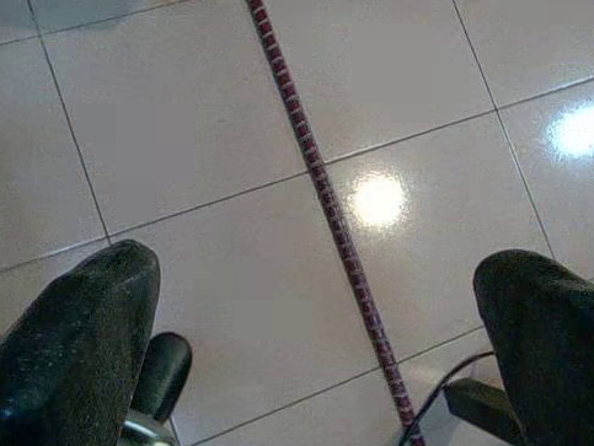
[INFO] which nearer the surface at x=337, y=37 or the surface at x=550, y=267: The surface at x=550, y=267.
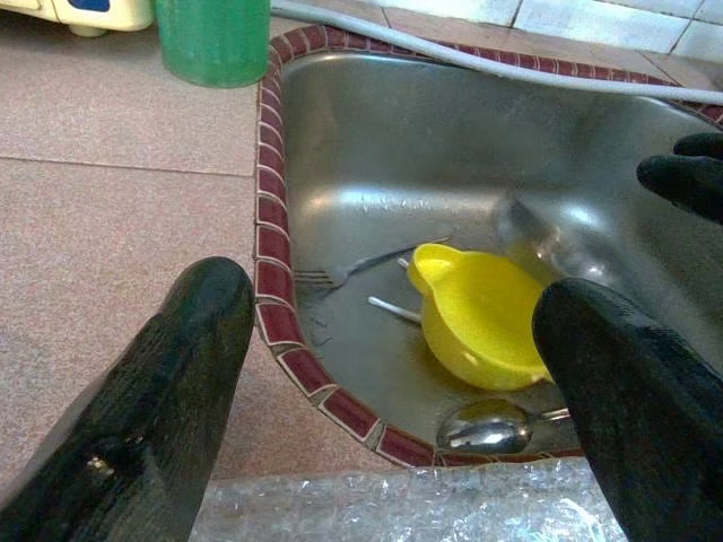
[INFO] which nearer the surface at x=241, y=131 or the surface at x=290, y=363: The surface at x=290, y=363.
